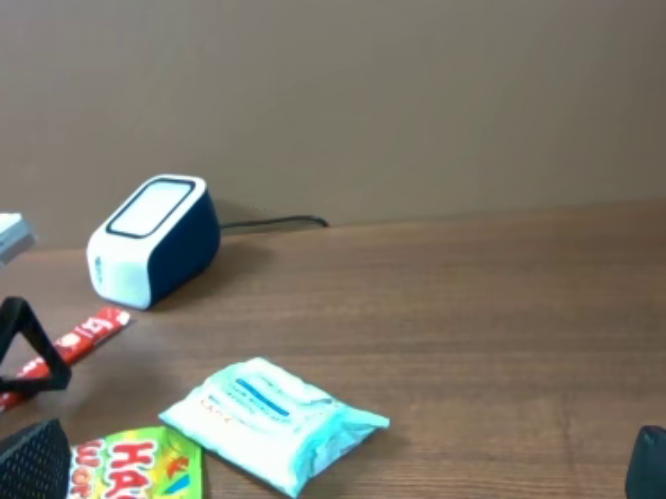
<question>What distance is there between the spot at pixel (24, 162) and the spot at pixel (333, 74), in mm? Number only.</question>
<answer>373</answer>
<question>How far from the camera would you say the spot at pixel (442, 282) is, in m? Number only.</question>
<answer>0.500</answer>
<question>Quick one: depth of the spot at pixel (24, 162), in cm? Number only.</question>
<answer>66.8</answer>
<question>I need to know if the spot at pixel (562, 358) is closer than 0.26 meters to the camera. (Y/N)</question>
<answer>N</answer>
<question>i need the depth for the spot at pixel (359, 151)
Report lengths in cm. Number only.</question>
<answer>60.0</answer>
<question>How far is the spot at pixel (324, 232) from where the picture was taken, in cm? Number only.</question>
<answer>63.1</answer>
